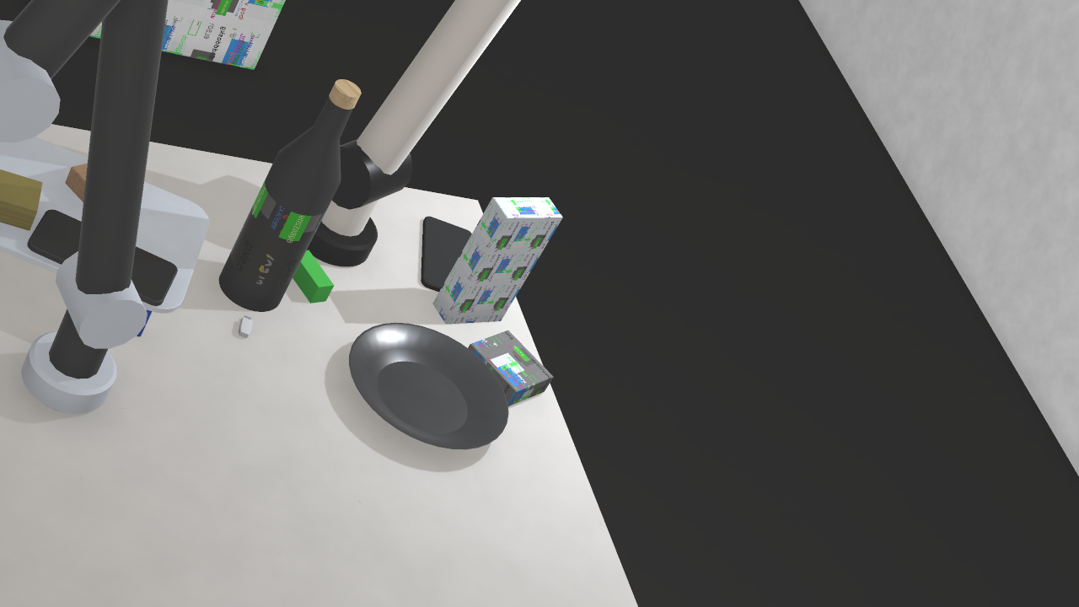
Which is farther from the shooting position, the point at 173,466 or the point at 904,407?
the point at 904,407

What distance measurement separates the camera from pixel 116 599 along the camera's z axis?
1.832m

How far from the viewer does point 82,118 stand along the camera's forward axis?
3832 mm

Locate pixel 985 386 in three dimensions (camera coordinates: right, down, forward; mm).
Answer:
(1061, 197, 4635)

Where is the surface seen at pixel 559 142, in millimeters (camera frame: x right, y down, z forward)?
(47, -377, 4580)

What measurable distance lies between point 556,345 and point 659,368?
24.5 cm

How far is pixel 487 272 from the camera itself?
7.660 feet

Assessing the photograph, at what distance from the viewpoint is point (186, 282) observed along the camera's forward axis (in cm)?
211.7

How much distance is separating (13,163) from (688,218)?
2.624 metres

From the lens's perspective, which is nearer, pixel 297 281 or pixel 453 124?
pixel 297 281

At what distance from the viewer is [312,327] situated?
7.396ft

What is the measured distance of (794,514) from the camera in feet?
12.867

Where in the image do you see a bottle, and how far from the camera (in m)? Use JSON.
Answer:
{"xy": [288, 208], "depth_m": 2.140}

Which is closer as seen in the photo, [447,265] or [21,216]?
[21,216]

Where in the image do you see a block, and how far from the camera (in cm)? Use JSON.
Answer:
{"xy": [313, 279], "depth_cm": 227.7}

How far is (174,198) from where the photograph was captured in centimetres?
221.4

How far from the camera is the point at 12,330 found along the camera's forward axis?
2.033m

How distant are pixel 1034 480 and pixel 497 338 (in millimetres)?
2408

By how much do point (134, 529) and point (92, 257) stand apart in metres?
0.269
